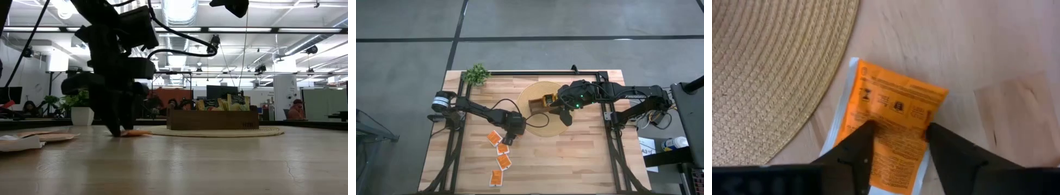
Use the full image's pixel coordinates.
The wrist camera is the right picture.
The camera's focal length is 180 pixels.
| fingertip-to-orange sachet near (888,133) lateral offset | Left by 0.4 inches |
